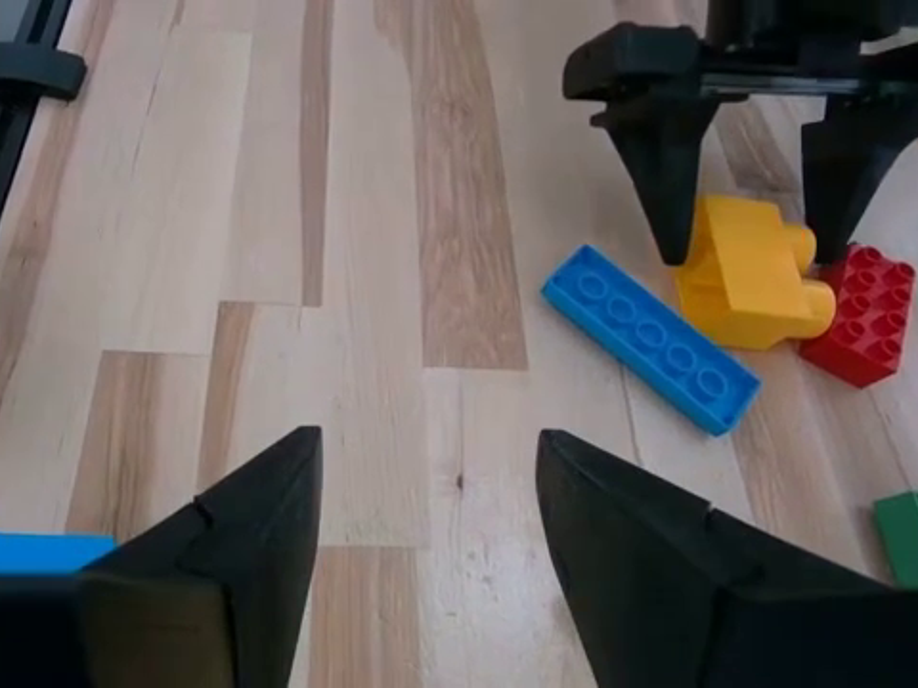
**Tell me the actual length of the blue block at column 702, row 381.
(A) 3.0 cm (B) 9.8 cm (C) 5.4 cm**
B

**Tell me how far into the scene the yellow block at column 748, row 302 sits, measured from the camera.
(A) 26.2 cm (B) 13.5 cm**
A

